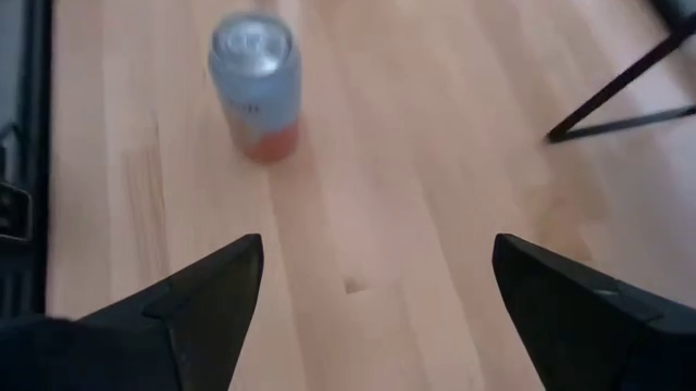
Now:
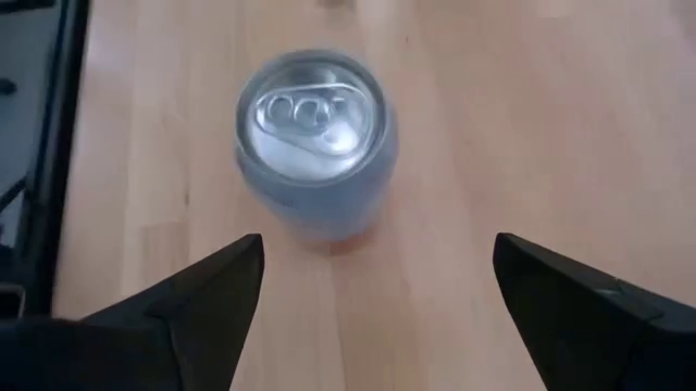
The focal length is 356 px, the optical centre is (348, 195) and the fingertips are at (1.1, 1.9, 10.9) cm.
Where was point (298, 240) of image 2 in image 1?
[241, 147]
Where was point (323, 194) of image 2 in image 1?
[259, 86]
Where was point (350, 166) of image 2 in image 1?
[274, 67]
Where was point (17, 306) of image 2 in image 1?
[26, 210]
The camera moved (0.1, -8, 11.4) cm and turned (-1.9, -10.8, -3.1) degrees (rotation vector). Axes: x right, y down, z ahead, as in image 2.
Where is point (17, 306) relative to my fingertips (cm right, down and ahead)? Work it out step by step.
In image 1: (26, 210)
Lens distortion: small
With the camera's turn undone = (26, 210) rotated by (1.9, 10.8, 3.1) degrees = (131, 183)
Shift in y = 183 - 306 = -123 px
Pixels from centre = 183 - 195 = -12 px
Depth = (focal length · move down - pixels from centre · move ahead) / shift = (356 · (-8) - (-12) · 11.4) / (-123) = (-2848 - (-136.8)) / (-123) = -2711.2 / (-123) = 22.0 cm
Right of the camera ≈ -20.7 cm
Down from the camera ≈ 7.0 cm
From the fingertips = (right, down, depth) - fingertips = (-20.7, 7.0, 22.0) - (1.1, 1.9, 10.9) = (-21.8, 5.1, 11.1) cm
Would the fingertips close on that exact spot? no
